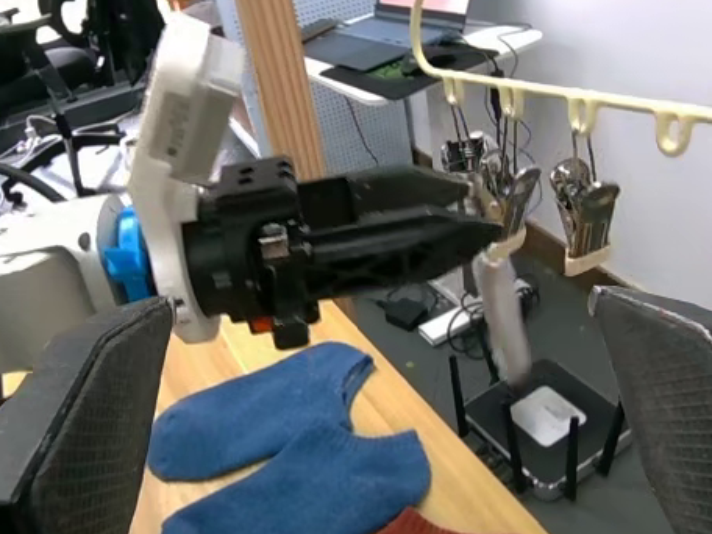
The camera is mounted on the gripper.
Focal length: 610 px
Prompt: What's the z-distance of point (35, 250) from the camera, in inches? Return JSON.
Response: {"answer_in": 8.3}

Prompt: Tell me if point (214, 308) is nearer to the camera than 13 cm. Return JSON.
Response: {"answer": false}

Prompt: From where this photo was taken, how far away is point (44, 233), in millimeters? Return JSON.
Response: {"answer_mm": 219}

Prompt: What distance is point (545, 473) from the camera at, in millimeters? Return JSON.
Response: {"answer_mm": 1047}

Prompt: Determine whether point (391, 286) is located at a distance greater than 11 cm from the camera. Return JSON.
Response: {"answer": true}

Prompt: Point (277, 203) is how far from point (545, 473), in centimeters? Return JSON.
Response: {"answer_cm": 98.1}

